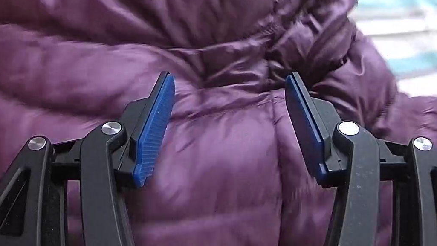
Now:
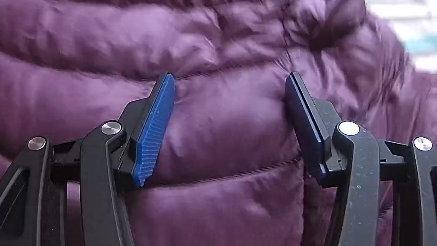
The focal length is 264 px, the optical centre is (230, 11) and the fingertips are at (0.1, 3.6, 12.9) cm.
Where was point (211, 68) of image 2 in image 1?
[195, 114]
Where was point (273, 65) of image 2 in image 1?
[256, 108]
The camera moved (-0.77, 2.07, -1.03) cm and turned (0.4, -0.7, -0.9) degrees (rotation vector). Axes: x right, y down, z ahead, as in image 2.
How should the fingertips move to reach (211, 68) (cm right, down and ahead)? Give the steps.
In image 1: (195, 114)
Lens distortion: too large to triangulate
Depth ≈ 13.7 cm
Right of the camera = (x - centre x) · depth / focal length = (211 - 230) · 13.7 / 264 = -1.0 cm
Down from the camera = (y - centre y) · depth / focal length = (68 - 11) · 13.7 / 264 = 3.0 cm
From the fingertips = (right, down, depth) - fingertips = (-1.0, 3.0, 13.7) - (0.1, 3.6, 12.9) = (-1.1, -0.6, 0.8) cm
Is that point where the fingertips would close? maybe
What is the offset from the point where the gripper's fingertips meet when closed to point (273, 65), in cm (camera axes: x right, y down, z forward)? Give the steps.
In image 1: (256, 108)
Lens distortion: small
Without the rotation = (256, 108) rotated by (-0.4, 0.7, 0.9) degrees = (258, 111)
Disparity in y = 111 - 65 = 46 px
Pixels from centre = 111 - 11 = 100 px
Depth = (focal length · move down - pixels from centre · move ahead) / disparity = (264 · 2.07 - 100 · (-1.03)) / 46 = (546.48 - (-103)) / 46 = 649.48 / 46 = 14.1 cm
Right of the camera = (x - centre x) · depth / focal length = (273 - 230) · 14.1 / 264 = 2.3 cm
Down from the camera = (y - centre y) · depth / focal length = (65 - 11) · 14.1 / 264 = 2.9 cm
From the fingertips = (right, down, depth) - fingertips = (2.3, 2.9, 14.1) - (0.1, 3.6, 12.9) = (2.2, -0.7, 1.2) cm
Is that point where the fingertips would close? maybe
